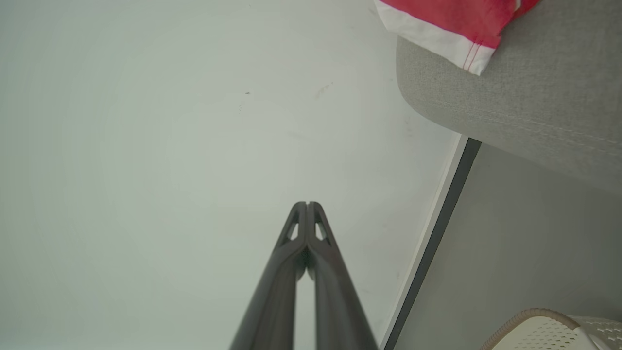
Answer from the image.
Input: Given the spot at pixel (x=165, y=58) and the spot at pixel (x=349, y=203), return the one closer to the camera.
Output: spot at pixel (x=165, y=58)
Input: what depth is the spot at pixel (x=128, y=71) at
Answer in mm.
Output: 491
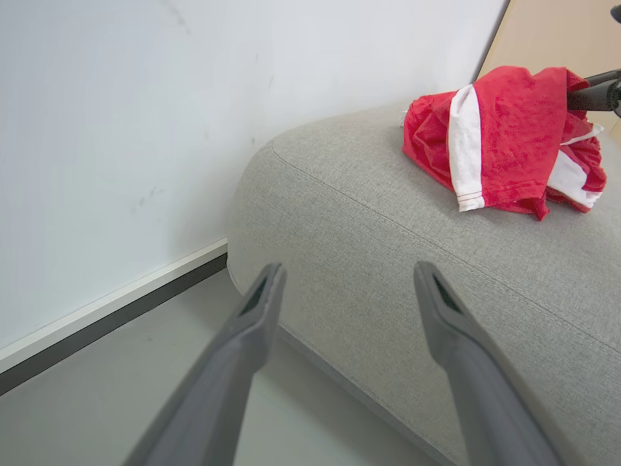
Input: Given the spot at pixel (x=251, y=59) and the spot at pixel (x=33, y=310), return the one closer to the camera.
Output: spot at pixel (x=33, y=310)
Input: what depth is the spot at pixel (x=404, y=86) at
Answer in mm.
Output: 894
